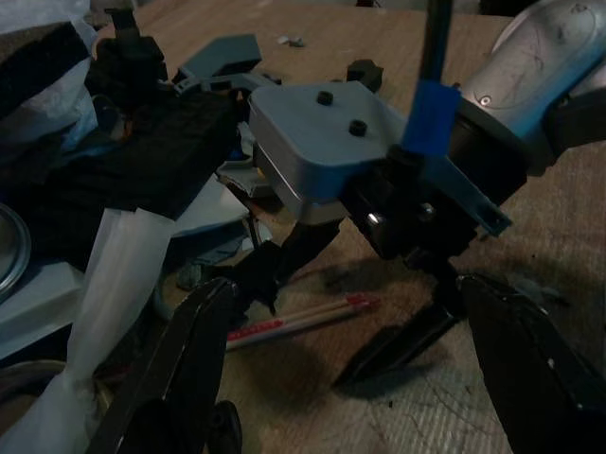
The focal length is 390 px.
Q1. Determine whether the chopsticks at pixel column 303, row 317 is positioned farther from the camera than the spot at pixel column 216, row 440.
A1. Yes.

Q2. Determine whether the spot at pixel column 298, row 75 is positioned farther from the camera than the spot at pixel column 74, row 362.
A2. Yes.

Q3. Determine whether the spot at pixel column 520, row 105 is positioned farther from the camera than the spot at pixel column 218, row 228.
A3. No.

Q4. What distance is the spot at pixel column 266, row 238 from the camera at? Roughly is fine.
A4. ~29 centimetres.

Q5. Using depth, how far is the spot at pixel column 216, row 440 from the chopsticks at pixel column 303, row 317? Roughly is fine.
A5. ~9 centimetres.

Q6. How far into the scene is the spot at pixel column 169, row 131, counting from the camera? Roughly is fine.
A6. ~32 centimetres.

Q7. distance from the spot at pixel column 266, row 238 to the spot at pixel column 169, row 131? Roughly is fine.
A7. ~13 centimetres.

